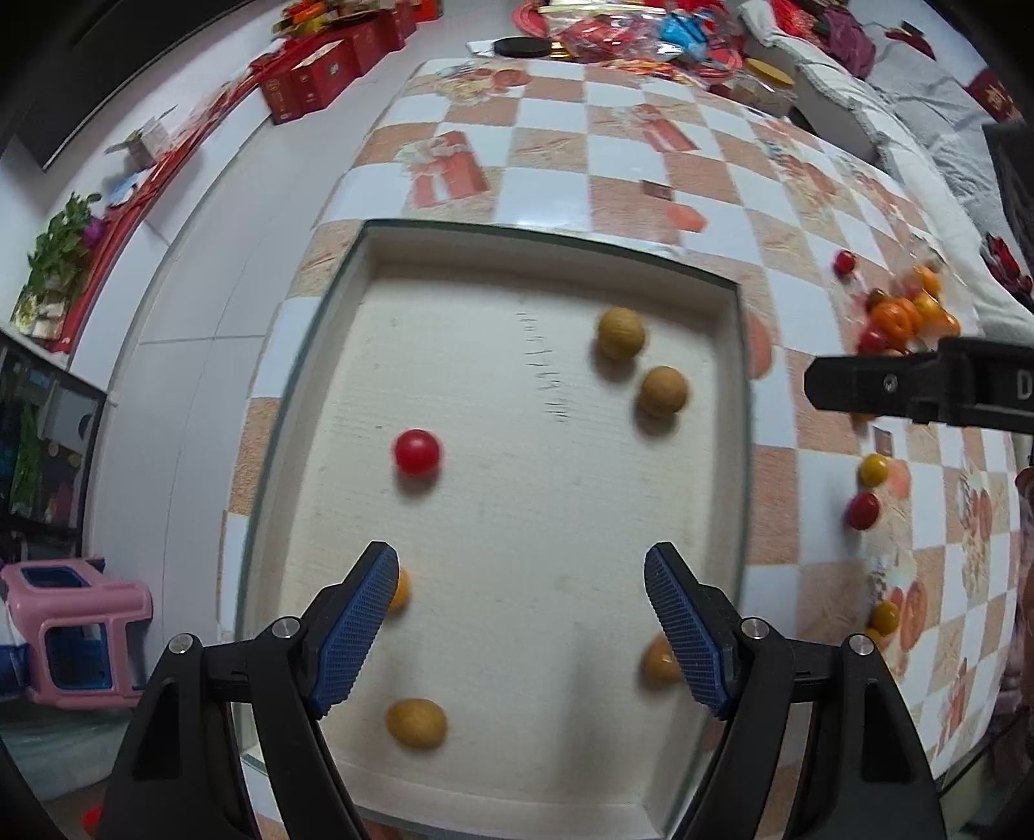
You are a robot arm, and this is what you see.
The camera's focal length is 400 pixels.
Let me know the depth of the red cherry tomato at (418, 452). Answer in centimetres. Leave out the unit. 16.2
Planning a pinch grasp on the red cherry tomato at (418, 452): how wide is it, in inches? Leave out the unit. 0.8
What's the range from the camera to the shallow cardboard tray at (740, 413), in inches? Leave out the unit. 6.6
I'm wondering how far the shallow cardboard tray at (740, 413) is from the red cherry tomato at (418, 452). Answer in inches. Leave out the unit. 5.8
